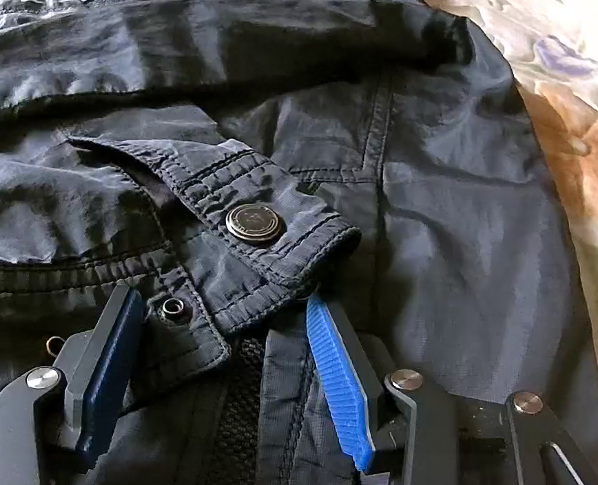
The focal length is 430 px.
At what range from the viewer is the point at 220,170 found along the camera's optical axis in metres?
0.132

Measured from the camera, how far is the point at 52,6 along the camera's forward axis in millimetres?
255

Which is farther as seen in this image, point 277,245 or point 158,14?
point 158,14

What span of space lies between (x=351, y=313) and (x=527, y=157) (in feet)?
0.394

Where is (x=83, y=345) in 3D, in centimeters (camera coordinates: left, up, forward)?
(4.5, -2.4, 8.1)

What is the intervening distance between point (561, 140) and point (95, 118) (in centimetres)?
25.9

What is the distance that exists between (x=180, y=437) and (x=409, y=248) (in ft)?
0.308

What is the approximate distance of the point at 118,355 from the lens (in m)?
0.084

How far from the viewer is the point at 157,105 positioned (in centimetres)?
17.4

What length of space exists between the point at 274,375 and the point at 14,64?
0.650ft

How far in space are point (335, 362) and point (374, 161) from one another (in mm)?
105

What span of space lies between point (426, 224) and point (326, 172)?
45mm

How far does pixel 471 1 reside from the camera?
0.375m

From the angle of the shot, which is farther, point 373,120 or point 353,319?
point 373,120

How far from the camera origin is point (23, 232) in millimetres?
103

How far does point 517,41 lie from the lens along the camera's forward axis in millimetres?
320

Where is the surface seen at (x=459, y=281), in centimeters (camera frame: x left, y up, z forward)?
(-5.2, -1.4, 13.1)

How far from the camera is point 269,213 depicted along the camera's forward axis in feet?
0.404

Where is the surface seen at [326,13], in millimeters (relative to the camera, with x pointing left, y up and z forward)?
(-19, 128, 214)

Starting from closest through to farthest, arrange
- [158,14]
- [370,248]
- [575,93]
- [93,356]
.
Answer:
[93,356], [370,248], [158,14], [575,93]

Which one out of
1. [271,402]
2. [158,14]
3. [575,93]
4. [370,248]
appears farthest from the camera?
[575,93]

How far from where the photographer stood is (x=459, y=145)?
0.182 meters

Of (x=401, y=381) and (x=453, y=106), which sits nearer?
(x=401, y=381)
